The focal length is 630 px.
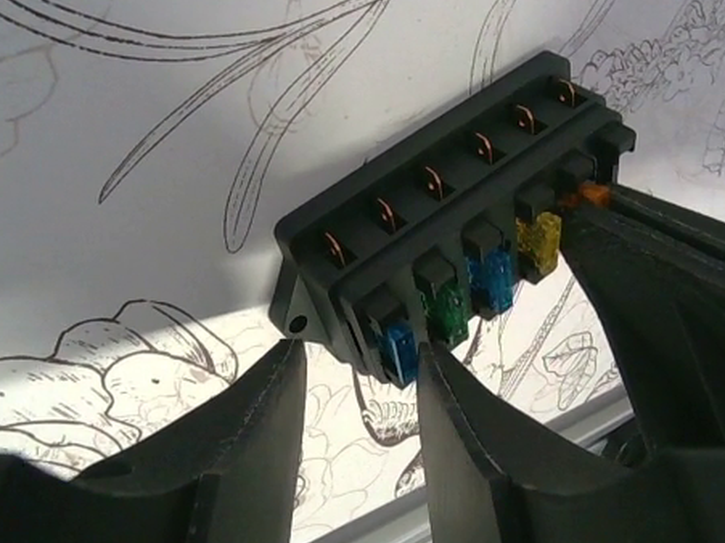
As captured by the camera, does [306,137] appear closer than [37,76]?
No

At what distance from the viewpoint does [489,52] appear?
0.163 m

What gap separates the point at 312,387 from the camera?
0.192m

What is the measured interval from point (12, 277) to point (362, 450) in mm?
143

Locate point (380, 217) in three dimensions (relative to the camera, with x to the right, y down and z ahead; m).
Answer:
(0.004, -0.013, 0.155)

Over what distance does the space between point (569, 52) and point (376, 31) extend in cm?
7.3

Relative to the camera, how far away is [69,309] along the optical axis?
0.130 metres

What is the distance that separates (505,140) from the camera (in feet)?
0.532

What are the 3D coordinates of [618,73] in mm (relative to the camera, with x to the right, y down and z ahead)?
(82, -64, 202)

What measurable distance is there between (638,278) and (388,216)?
0.062 meters

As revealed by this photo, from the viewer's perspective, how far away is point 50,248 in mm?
121

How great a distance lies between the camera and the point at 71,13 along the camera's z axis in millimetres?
102

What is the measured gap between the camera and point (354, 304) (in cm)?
14.2

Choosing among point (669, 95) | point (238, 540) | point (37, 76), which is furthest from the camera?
point (669, 95)

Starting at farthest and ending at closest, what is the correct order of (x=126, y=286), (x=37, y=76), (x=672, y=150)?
(x=672, y=150), (x=126, y=286), (x=37, y=76)

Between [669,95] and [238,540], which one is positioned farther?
[669,95]

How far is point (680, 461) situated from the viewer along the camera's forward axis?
0.121 ft

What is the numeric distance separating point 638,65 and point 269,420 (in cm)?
17.5

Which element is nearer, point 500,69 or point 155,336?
point 155,336

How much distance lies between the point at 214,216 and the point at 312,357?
0.202 feet

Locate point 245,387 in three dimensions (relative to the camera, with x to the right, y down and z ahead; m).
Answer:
(-0.020, 0.020, 0.108)

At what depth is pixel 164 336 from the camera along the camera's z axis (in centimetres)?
14.8

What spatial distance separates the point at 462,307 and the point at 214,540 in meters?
0.103
